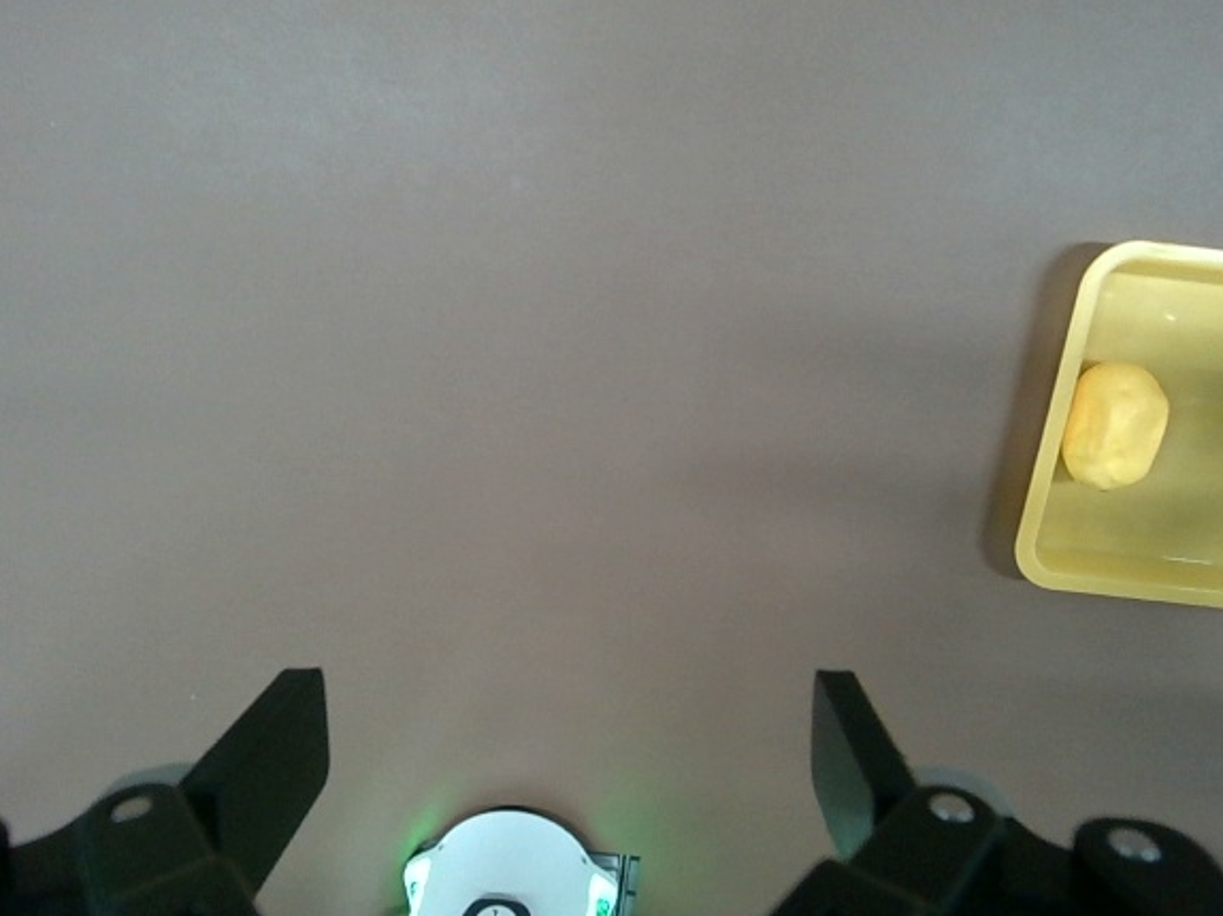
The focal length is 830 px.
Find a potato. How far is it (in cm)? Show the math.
Location: (1119, 405)
Edges: (1102, 489), (1129, 364)
Span in the image = √((1129 − 1102)² + (489 − 364)²) = 128 px
Real span ≈ 8.9 cm
Distance = focal length × real span ÷ span in the image = 830 × 8.9 ÷ 128 = 57.7 cm
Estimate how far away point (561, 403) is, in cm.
61.6
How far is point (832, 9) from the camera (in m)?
0.55
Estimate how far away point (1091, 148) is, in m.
0.56
